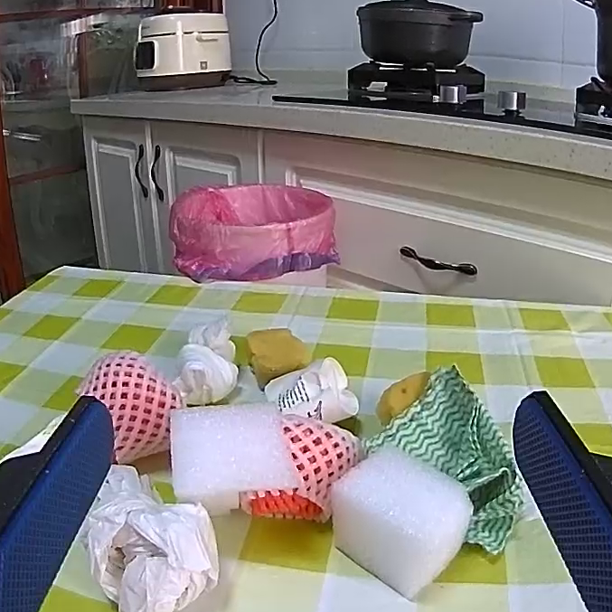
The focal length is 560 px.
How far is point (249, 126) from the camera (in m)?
1.001
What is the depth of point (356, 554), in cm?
30.8
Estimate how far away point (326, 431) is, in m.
0.334
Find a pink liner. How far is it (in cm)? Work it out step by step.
Position in the image: (253, 229)
Edge pixels: (168, 234), (335, 230)
Size in the image = √((335 - 168)² + (234 - 230)²) = 167 px
Real size ≈ 23.7 cm
Depth = focal length × real size / size in the image = 560 × 23.7 / 167 = 79.5 cm
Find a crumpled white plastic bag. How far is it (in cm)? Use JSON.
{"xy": [154, 554], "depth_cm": 26.5}
